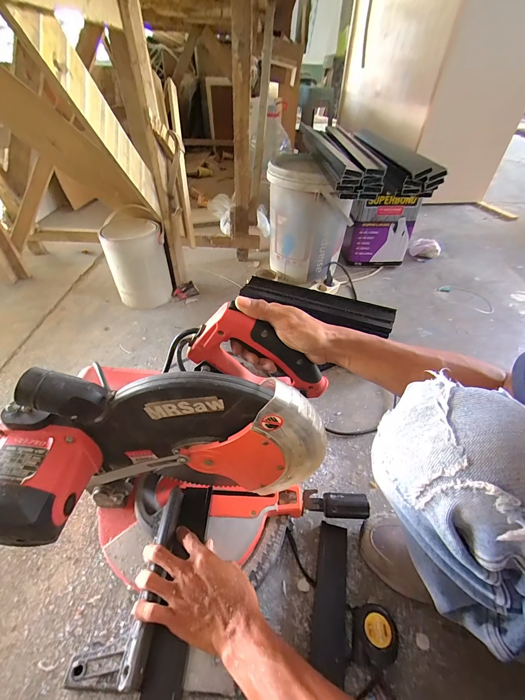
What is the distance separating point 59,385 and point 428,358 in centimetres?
42.9

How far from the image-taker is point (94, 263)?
1.146 meters

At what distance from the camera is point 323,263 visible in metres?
1.068

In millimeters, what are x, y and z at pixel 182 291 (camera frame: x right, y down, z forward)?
(-278, -205, 1031)

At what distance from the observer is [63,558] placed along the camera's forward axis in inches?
18.71

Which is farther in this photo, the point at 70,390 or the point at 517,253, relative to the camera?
the point at 517,253

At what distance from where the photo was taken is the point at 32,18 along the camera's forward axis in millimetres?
395

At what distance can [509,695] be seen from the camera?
15.29 inches

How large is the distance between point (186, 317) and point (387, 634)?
857 millimetres

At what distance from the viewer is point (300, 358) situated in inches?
15.44

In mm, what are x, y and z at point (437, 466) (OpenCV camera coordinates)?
(112, 74, 190)

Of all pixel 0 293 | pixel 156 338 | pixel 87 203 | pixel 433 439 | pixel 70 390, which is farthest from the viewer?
pixel 87 203

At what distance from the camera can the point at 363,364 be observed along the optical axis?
1.238ft

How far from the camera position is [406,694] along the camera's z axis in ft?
1.261

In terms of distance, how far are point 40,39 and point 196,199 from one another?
4.498 ft

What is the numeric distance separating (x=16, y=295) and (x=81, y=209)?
774 mm

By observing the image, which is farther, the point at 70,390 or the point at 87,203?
the point at 87,203

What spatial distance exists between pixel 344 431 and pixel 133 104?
92.4cm

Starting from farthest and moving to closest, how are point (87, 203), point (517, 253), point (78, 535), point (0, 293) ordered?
point (87, 203), point (517, 253), point (0, 293), point (78, 535)

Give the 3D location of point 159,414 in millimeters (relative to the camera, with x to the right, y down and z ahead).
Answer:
(-114, 72, 328)

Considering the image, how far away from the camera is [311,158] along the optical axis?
39.69 inches

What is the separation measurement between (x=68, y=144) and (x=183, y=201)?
0.328 metres

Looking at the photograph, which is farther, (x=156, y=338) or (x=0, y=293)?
(x=0, y=293)
